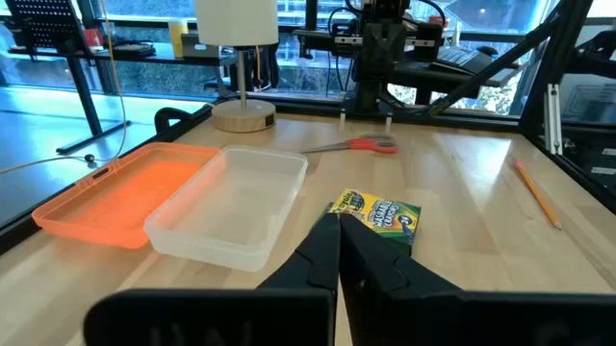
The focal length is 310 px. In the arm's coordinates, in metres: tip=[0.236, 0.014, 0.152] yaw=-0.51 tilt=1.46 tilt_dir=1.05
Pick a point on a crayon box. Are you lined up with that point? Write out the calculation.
Crayon box: at (379, 213)
Where the gripper would land if lowered vertically: below the picture
Error right in the picture ≈ 0.076 m
Error up in the picture ≈ 0.213 m
Picture right, in the arm's axes = (cos(yaw), sin(yaw)) = (cos(-0.51), sin(-0.51)) = (0.873, -0.488)
Picture up, in the arm's axes = (-sin(yaw), cos(yaw)) = (0.488, 0.873)
Move = error right · picture right + error up · picture up = 0.076 · (0.873, -0.488) + 0.213 · (0.488, 0.873) = (0.170, 0.149) m
Goal = tip + move = (0.236, 0.014) + (0.170, 0.149) = (0.406, 0.163) m
Length of the move = √(0.170² + 0.149²) = 0.226 m
Lined up (within 0.02 m)? 0.226 ≥ 0.02, so no
